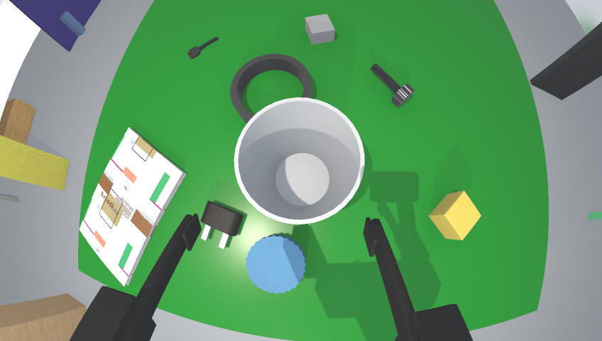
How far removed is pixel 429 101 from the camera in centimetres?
26.7

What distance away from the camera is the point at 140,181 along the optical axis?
0.819ft

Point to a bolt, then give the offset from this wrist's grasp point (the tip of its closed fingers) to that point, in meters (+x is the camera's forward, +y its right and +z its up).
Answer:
[390, 82], offset (0.152, 0.113, 0.126)

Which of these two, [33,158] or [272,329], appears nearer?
[272,329]

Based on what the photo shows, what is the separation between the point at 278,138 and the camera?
209 mm

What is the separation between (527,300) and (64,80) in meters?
2.899

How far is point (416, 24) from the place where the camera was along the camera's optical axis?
295 mm

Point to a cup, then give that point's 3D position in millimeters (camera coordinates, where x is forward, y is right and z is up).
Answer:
[299,160], at (253, -2, 10)

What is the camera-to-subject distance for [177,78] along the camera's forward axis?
287mm

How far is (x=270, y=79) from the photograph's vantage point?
0.279 metres

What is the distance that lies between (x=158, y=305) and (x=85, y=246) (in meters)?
0.158

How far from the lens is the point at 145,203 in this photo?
0.244 metres

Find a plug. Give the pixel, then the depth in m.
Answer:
(221, 222), 0.229 m

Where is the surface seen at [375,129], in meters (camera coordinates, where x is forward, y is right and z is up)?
(0.262, 0.085, 0.047)

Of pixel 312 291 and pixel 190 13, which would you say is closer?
pixel 312 291

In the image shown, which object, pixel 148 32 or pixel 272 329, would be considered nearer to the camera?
pixel 272 329

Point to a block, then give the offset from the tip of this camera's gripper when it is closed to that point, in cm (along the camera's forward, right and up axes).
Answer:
[319,29], offset (16.7, 3.3, 20.3)

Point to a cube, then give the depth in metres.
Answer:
(455, 215), 0.204 metres

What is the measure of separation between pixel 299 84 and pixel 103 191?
30.1cm

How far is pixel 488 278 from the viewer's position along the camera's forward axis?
219mm

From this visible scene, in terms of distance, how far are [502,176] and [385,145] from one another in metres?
0.184

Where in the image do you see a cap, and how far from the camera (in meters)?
[276, 263], 0.216 meters

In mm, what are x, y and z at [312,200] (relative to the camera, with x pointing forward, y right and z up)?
(245, 11, -31)
